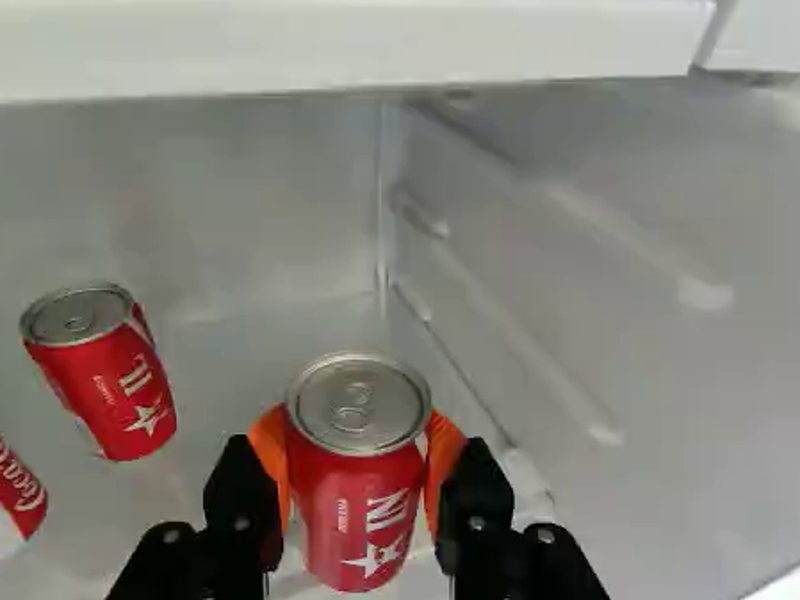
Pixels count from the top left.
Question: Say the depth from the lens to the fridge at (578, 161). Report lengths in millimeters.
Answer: About 199 millimeters

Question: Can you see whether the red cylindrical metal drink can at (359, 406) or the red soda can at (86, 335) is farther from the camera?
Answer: The red soda can

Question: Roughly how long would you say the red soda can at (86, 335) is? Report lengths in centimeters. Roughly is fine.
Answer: About 11 centimeters

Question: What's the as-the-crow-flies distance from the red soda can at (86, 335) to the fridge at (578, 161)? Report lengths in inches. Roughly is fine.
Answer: About 10 inches

